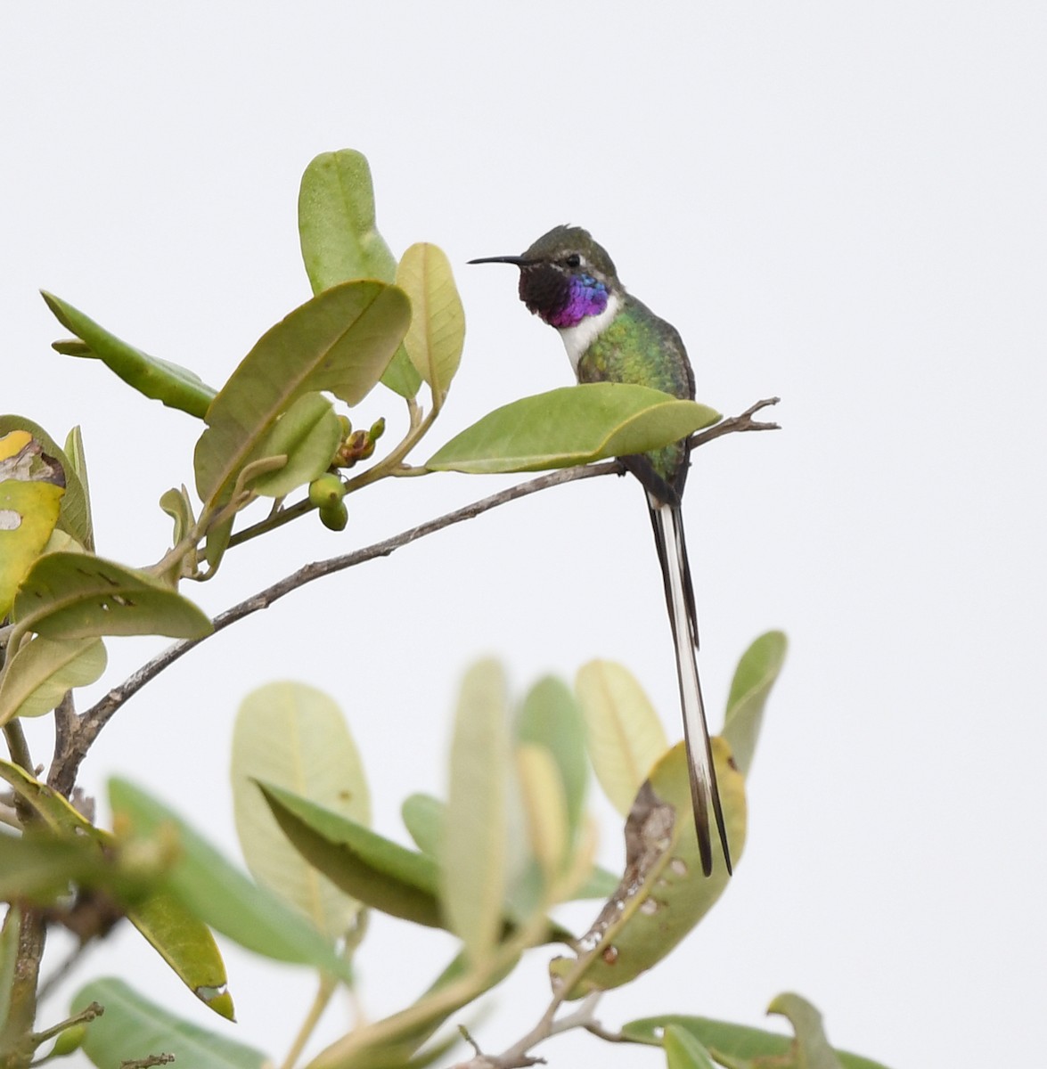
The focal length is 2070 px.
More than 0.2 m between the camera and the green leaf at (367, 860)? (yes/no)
yes
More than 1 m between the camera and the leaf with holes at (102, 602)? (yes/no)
no
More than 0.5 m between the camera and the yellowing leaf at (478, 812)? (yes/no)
no
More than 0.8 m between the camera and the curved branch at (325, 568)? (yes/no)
no
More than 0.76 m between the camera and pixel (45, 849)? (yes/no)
no
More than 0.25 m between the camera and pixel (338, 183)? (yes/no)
yes
